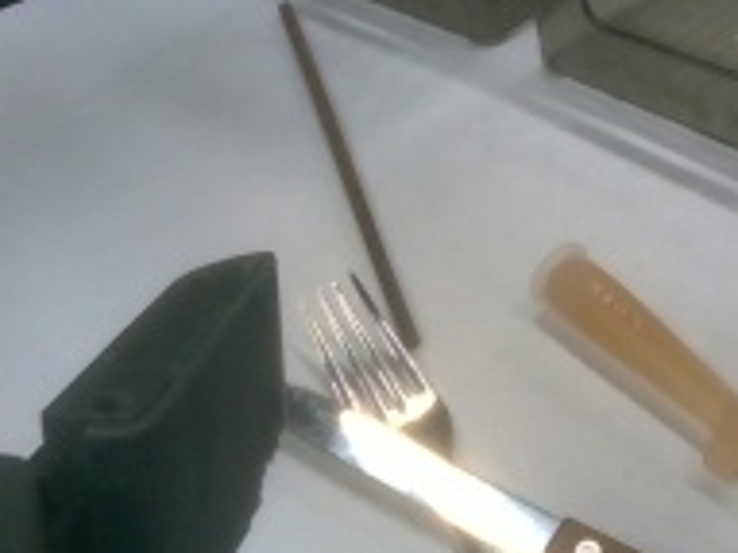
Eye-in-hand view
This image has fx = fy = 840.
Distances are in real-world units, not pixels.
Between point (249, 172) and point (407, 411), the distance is 144 mm.
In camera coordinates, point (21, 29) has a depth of 500 mm.
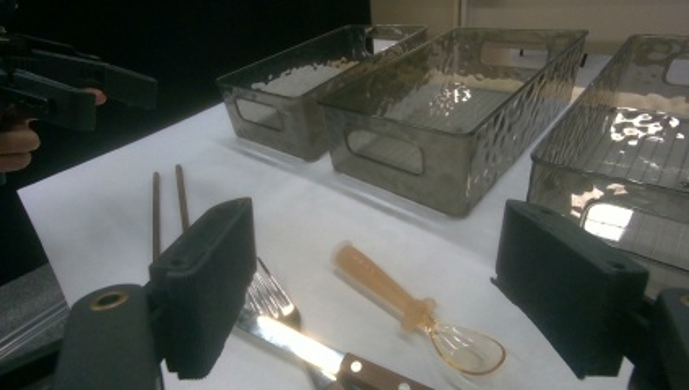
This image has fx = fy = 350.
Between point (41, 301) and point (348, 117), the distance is 1446 mm.
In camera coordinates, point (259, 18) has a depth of 1052 mm.
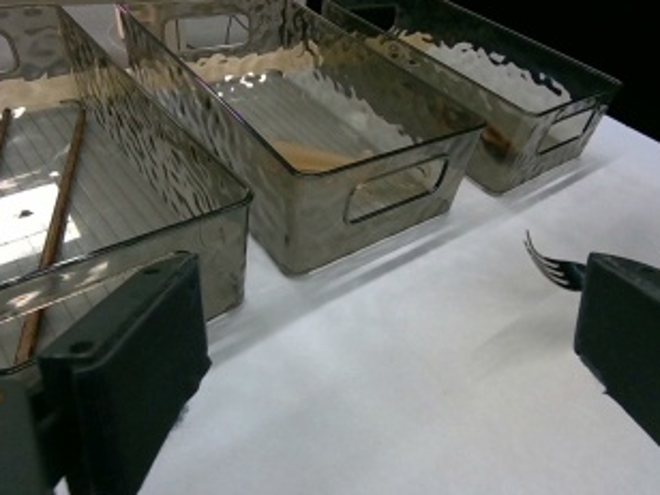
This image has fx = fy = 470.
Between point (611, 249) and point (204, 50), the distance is 389 mm.
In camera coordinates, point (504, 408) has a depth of 237 mm.
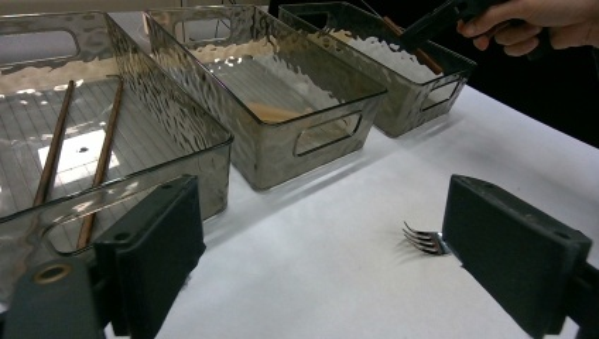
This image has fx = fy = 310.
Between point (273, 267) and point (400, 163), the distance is 200 mm.
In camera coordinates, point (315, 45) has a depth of 369 mm.
